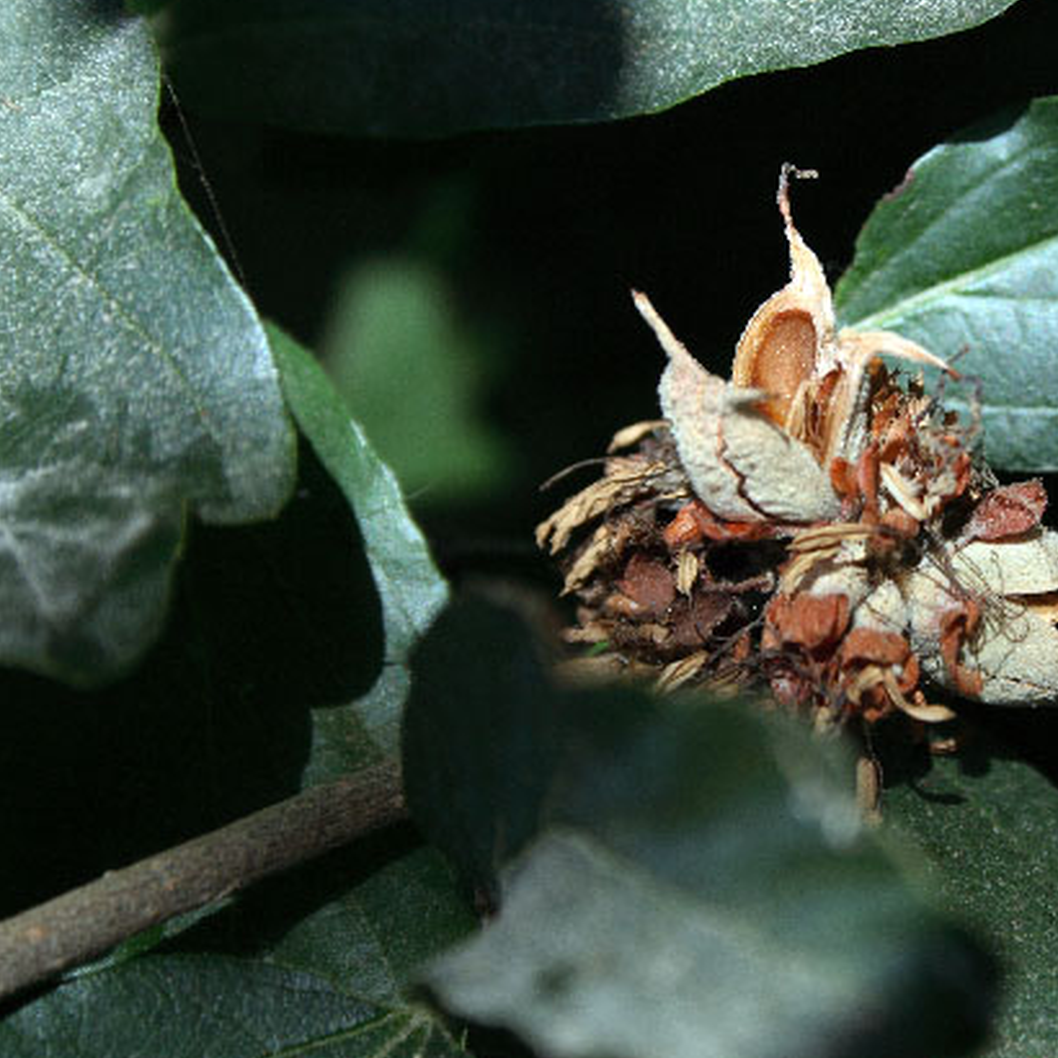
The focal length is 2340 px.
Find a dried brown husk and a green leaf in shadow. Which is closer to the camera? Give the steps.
Dried brown husk: pixel (827, 535), depth ≈ 17.8 cm
Green leaf in shadow: pixel (672, 883), depth ≈ 14.7 cm
Compare the depths: 14.7 < 17.8
Answer: green leaf in shadow
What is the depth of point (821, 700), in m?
0.18
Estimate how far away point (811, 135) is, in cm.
21.5
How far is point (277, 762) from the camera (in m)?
0.19
